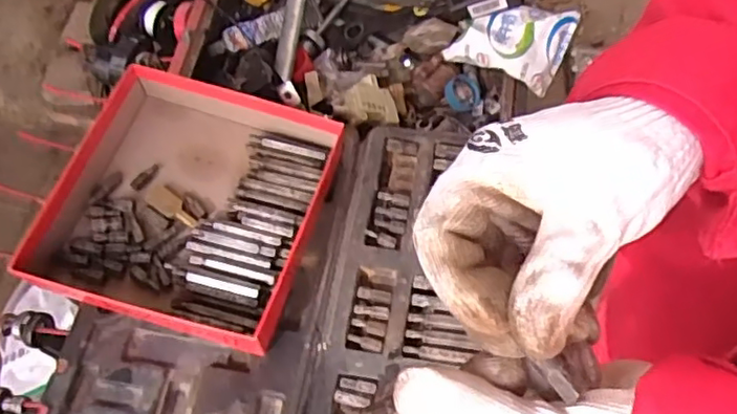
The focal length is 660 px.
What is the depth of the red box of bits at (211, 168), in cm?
56.2
